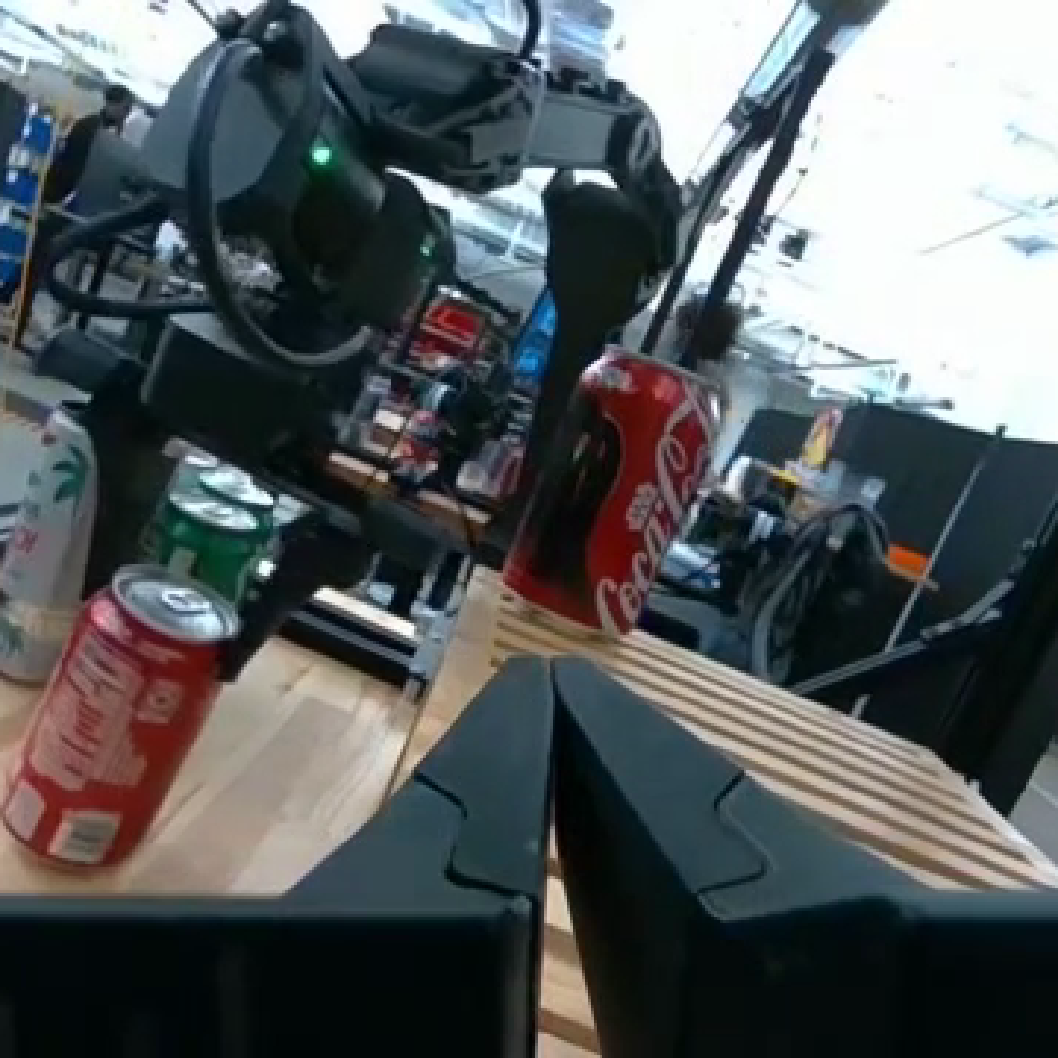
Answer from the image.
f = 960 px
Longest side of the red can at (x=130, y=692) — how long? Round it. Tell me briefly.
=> It's about 0.13 m long.
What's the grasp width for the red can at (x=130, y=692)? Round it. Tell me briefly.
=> It's about 0.06 m across.
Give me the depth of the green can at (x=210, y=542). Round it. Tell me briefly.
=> I'd say 0.55 m.
